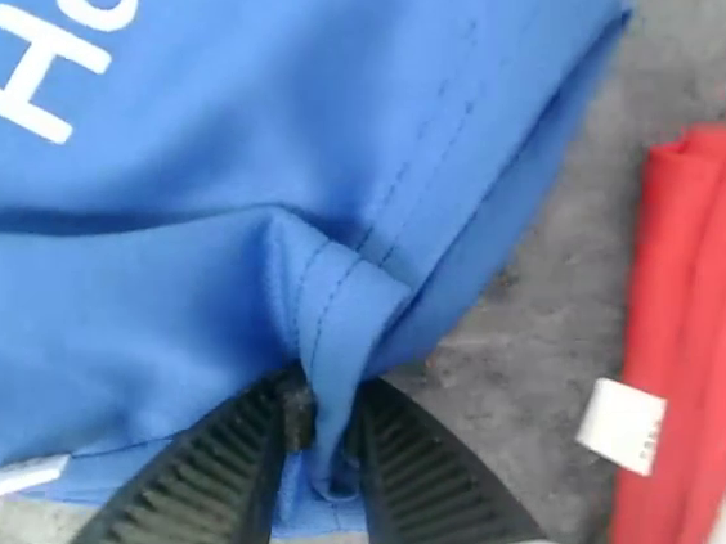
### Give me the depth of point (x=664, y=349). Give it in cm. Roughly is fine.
11

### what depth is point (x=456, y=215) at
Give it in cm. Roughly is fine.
11

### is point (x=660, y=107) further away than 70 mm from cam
yes

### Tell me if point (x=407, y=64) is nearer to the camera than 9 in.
yes

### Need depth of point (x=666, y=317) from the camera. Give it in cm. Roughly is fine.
11

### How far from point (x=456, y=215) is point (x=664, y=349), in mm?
48

